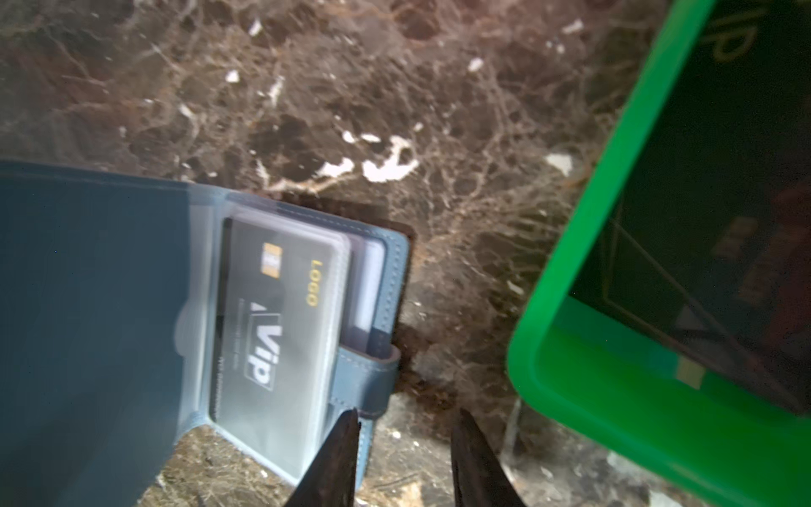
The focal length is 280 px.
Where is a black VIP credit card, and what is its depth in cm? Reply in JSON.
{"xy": [283, 265], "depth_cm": 10.8}
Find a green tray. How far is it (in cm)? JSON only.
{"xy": [657, 423], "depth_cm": 6.2}
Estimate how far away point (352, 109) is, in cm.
10.7
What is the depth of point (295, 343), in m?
0.11
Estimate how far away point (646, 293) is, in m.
0.07
